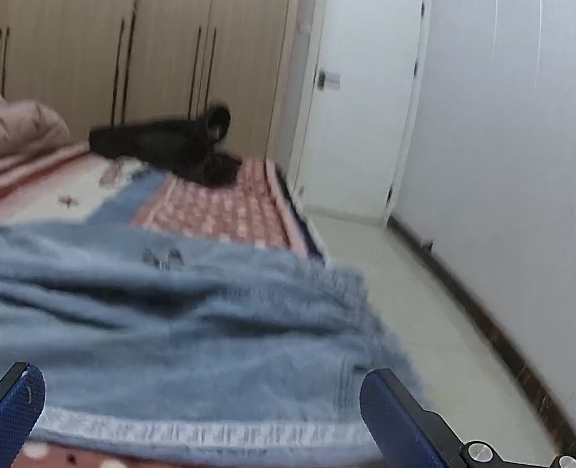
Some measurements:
Q: In this image, is the spot at pixel [232, 260] over 0.97 m away from the camera?
A: No.
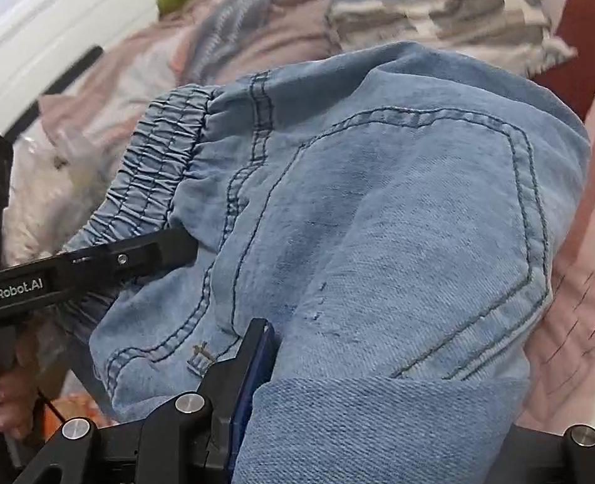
Q: In this image, is the spot at pixel [368, 71] over 0.3 m away from the camera?
A: No.
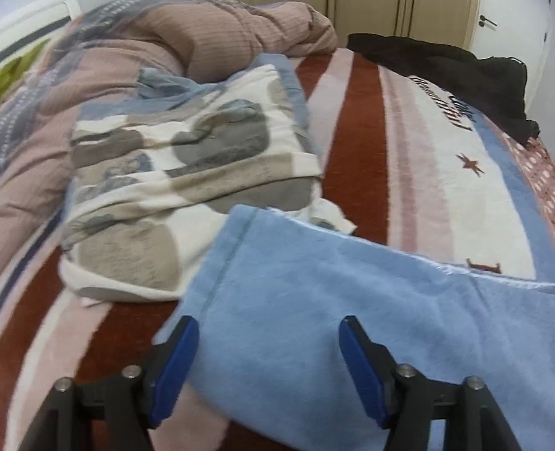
Q: In this image, is the spot at pixel [453, 126] over 0.23 m away from the camera?
A: Yes.
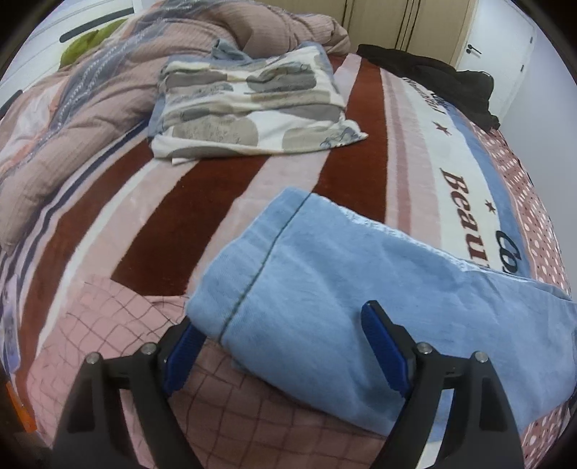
Q: In this image, is the spot at pixel [274, 127] over 0.34 m away from the camera?
A: No.
